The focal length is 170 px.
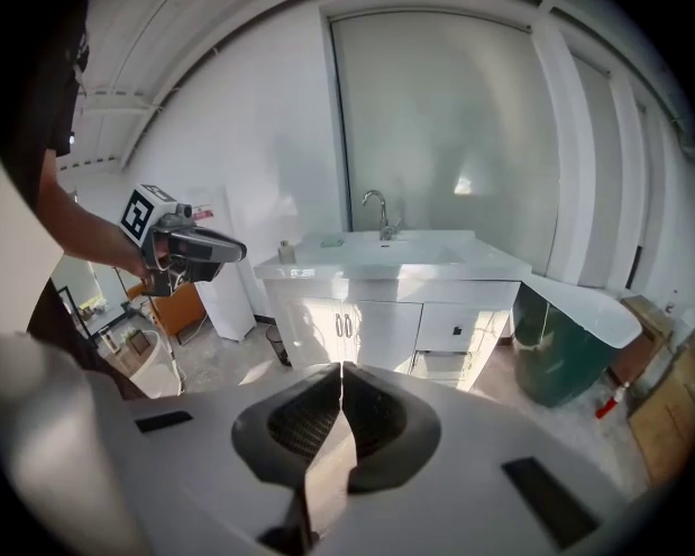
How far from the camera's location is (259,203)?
3.390 ft

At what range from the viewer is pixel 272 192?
977mm

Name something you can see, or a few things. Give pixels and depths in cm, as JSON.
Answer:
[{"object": "sink", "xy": [382, 248], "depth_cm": 83.5}, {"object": "drawer", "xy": [458, 322], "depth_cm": 53.1}]

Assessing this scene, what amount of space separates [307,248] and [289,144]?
650 mm

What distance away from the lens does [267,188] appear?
0.970 m

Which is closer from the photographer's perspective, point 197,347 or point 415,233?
point 415,233

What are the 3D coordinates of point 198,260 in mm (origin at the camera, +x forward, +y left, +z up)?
(188, 206, 25)

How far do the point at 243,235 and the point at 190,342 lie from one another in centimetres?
124.7

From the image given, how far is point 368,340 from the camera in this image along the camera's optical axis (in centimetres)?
66.6

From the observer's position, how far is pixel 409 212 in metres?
0.970

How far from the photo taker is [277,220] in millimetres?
1051

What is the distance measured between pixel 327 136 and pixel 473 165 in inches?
33.52

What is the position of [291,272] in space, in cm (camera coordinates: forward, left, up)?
(58.3, 19.9, 2.0)

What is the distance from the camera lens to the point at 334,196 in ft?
2.949

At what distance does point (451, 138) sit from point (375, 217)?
670mm

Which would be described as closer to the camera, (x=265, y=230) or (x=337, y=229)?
(x=337, y=229)

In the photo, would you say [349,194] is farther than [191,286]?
No

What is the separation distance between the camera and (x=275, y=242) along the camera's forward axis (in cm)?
112.1
